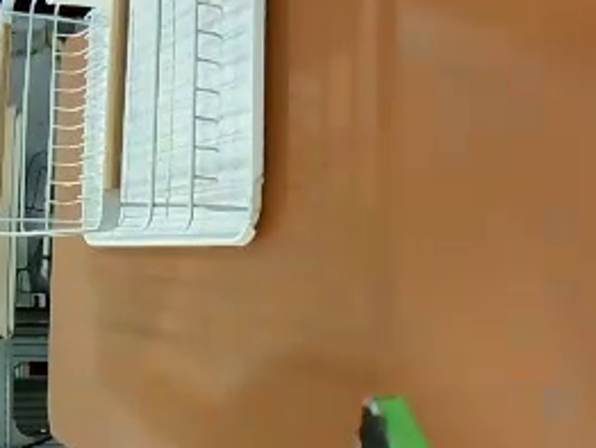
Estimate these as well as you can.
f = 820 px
[INFO] the table near (x=553, y=94) to pixel (x=312, y=358) straight line (mm): 298
[INFO] 3D dist pixel (x=467, y=123) to pixel (x=208, y=362) (mm): 398
[INFO] distance pixel (x=308, y=117) to pixel (x=189, y=80) (mm): 244
[INFO] dist pixel (x=73, y=321) to pixel (x=590, y=133) (mm): 915
[INFO] depth of pixel (x=312, y=358) (mm): 649
[INFO] lens-to-table near (x=553, y=94) distance (mm): 452
